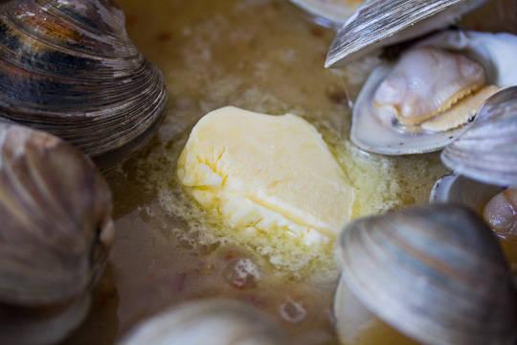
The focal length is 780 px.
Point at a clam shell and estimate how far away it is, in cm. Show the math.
Pixel: (463, 192)
Edge pixels: (433, 188), (500, 192)
Size in the image = √((500 − 433)² + (192 − 188)²) = 67 px
Physical size ≈ 2.0 cm
Depth = focal length × physical size / size in the image = 780 × 2.0 / 67 = 23.3 cm
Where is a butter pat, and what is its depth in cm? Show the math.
Pixel: (266, 173)
Edge pixels: (188, 141), (350, 210)
Size in the image = √((350 − 188)² + (210 − 141)²) = 176 px
Physical size ≈ 5.4 cm
Depth = focal length × physical size / size in the image = 780 × 5.4 / 176 = 23.9 cm
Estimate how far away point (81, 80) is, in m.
0.227
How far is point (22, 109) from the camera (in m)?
0.222
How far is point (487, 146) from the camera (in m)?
0.213
